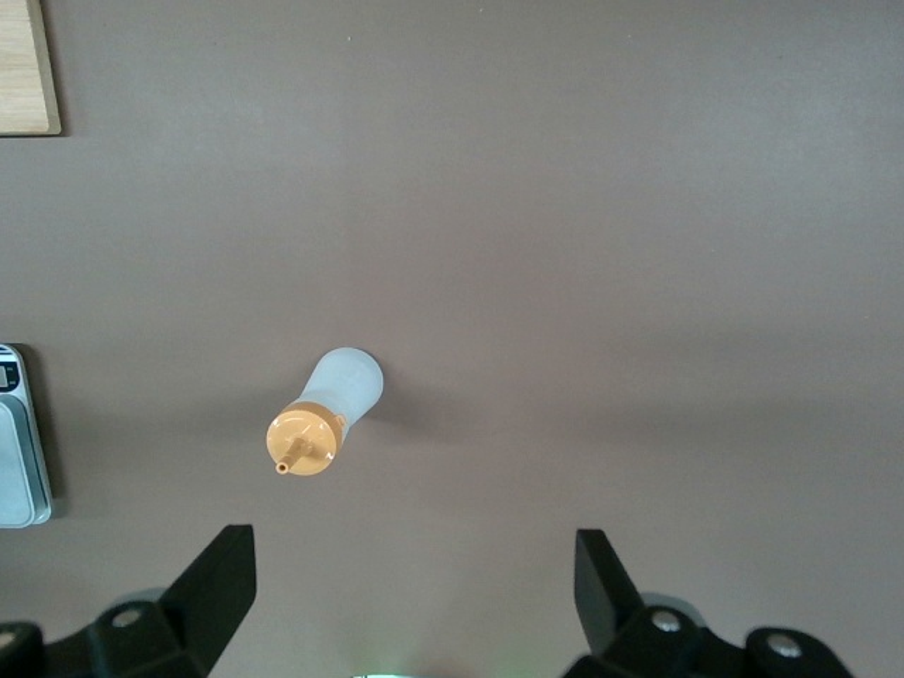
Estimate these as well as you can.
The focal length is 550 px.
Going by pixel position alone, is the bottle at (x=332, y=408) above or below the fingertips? above
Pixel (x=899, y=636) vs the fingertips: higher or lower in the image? lower
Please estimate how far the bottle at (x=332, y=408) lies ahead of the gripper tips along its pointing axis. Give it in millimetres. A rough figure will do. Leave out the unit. 258
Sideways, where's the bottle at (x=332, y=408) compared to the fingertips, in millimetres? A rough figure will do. 81 to the left
